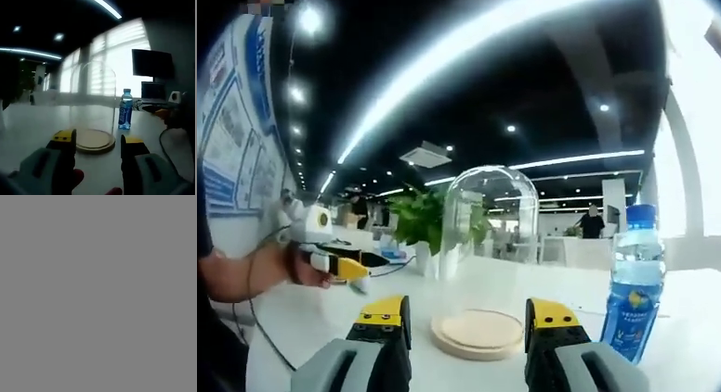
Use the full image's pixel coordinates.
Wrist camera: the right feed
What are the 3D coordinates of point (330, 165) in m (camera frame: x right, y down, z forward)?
(-3.663, -0.910, 4.704)

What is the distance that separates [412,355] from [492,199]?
244 mm

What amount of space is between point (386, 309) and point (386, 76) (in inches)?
112.07

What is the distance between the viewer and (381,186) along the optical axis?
5615 mm

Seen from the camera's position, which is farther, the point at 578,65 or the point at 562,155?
the point at 562,155

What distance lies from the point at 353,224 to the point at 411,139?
2045 millimetres

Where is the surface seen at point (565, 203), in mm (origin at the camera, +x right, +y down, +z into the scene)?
(2959, 185, 4899)

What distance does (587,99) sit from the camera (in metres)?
2.115

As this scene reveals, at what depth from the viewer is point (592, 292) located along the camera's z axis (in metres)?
0.435

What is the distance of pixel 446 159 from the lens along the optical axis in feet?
13.841

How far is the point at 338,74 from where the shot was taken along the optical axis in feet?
6.591

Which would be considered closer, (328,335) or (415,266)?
(328,335)

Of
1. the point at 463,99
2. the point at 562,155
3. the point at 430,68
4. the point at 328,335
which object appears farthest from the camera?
the point at 562,155

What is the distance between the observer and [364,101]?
2610 mm

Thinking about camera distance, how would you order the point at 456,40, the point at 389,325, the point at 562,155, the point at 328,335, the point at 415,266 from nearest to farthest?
the point at 389,325 → the point at 328,335 → the point at 415,266 → the point at 456,40 → the point at 562,155

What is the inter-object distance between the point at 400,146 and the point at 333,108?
5.642 feet

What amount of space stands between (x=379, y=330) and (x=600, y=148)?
13.874ft

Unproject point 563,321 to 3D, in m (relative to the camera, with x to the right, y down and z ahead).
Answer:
(0.048, 0.059, 0.068)

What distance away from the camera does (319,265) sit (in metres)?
0.205

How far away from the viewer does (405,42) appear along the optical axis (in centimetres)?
167.6

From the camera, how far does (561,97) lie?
2.239 meters

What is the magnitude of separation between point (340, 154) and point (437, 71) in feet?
11.121

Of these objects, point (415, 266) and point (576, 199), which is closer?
point (415, 266)
